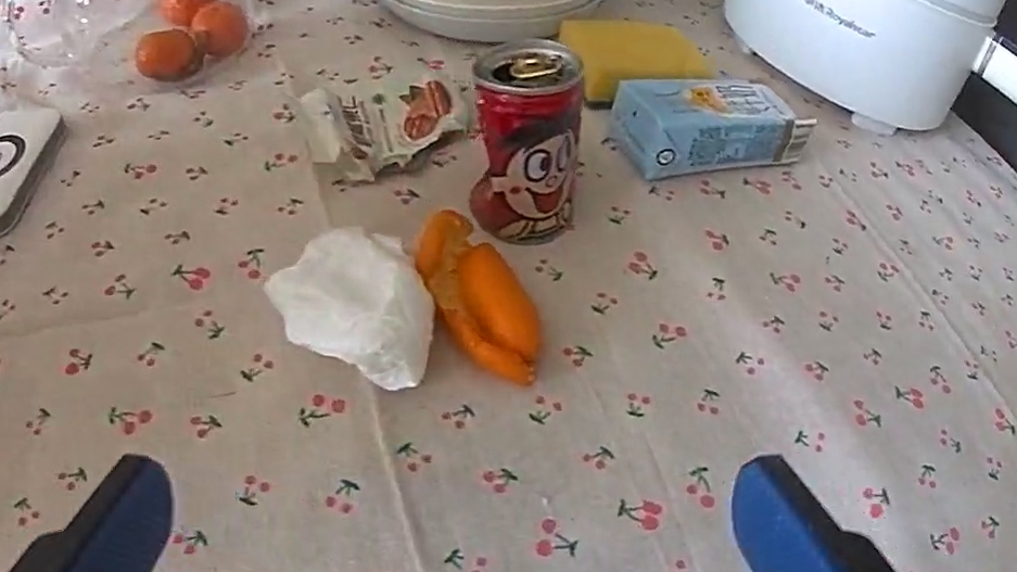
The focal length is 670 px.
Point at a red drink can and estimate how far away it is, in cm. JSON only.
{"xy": [525, 148], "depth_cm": 27.3}
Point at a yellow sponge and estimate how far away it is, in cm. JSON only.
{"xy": [632, 50], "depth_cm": 38.0}
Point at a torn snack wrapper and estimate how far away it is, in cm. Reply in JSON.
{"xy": [382, 121], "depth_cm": 35.6}
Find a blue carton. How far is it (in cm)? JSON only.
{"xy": [702, 126], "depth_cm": 32.2}
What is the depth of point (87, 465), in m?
0.222
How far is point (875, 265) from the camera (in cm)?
31.8
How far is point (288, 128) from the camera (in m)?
0.358
